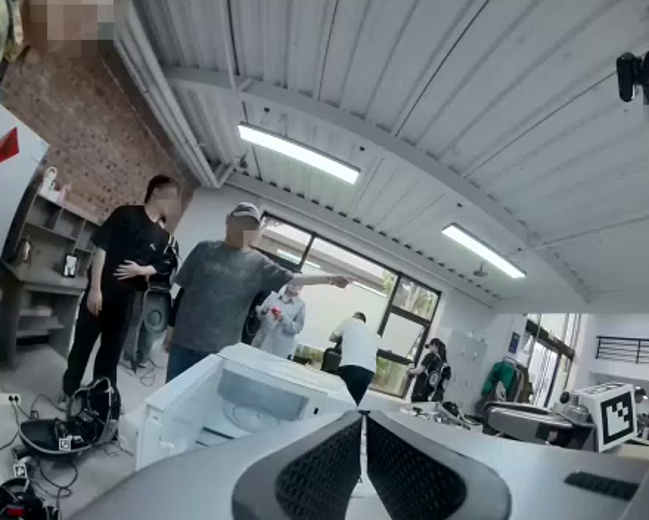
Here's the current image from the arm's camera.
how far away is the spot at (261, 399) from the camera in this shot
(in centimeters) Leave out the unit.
74.5
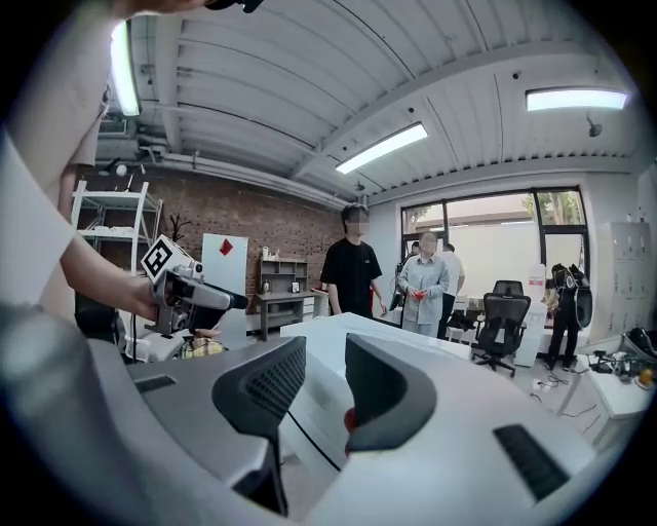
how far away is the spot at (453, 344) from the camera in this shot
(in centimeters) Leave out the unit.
32.5
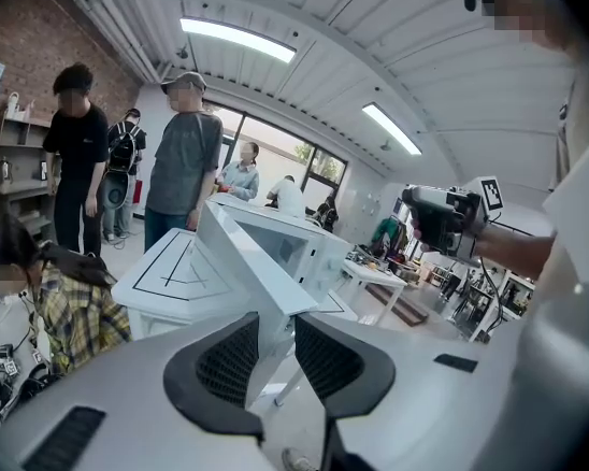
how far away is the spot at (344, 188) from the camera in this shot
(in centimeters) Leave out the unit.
394.0
